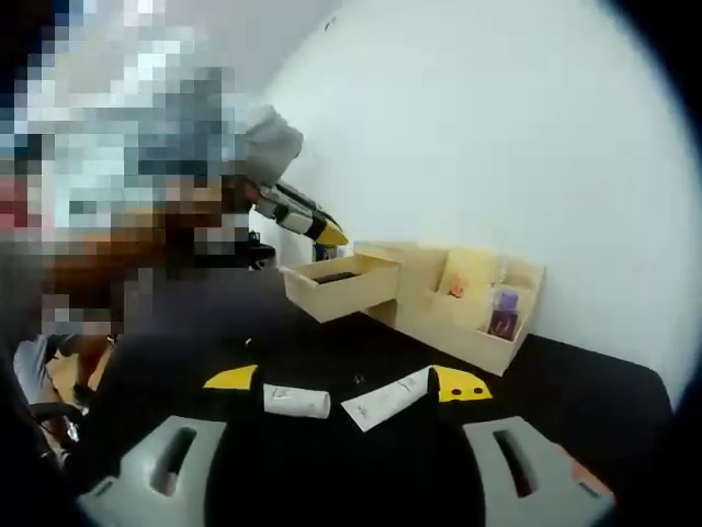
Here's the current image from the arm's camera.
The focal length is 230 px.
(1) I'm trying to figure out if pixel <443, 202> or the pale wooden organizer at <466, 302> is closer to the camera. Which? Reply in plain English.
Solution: The nearer one is the pale wooden organizer at <466, 302>.
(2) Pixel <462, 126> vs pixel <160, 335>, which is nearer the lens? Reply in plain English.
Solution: The nearer one is pixel <160, 335>.
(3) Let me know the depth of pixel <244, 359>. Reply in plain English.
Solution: Around 27.0 centimetres.
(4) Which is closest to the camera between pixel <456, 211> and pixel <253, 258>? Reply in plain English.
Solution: The nearer one is pixel <456, 211>.
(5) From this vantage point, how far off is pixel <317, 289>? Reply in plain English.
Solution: 30.1 centimetres from the camera.
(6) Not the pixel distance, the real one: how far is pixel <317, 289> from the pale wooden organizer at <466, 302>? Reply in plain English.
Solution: Straight line: 25.5 centimetres.
